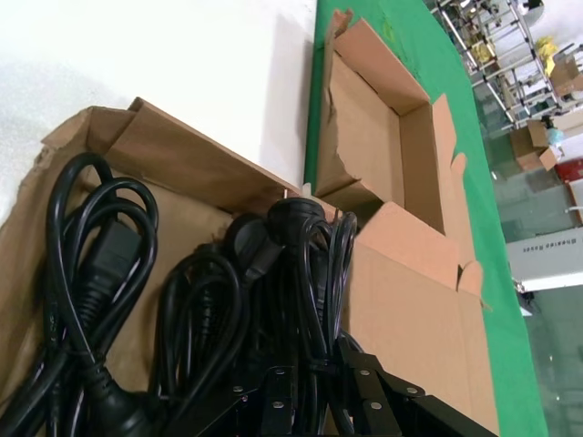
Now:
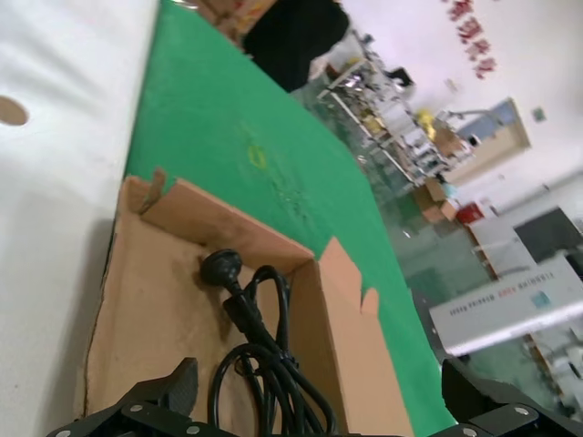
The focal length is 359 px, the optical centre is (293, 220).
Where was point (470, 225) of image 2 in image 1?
[571, 183]
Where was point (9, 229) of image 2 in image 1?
[273, 30]
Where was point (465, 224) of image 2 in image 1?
[565, 181]
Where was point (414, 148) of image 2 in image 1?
[523, 86]
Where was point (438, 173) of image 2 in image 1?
[546, 116]
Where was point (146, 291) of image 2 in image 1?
[332, 86]
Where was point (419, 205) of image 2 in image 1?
[515, 150]
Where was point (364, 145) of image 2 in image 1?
[469, 72]
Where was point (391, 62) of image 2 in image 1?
out of view
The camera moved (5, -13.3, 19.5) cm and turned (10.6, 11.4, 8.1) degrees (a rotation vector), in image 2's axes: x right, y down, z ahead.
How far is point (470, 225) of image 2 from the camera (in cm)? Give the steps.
Same point in image 1: (571, 183)
Lens distortion: small
Corrected for the turn = (571, 183) rotated by (-10.6, -11.4, -8.1) degrees = (467, 221)
Disparity in y = 221 − 225 = -4 px, too small to triangulate
Depth ≈ 668.5 cm
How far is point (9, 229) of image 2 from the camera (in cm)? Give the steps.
Same point in image 1: (273, 30)
Lens distortion: small
Corrected for the turn = (273, 30) rotated by (-10.6, -11.4, -8.1) degrees = (183, 112)
Disparity in x = 183 − 9 = 174 px
Pixels from centre = 183 − 293 = -110 px
Depth = (focal length × move right − pixels from centre × move ahead) ÷ disparity = (359 × 5 − (-110) × 19.5) ÷ 174 = (1795 − (-2145)) ÷ 174 = 3940 ÷ 174 = 22.6 cm
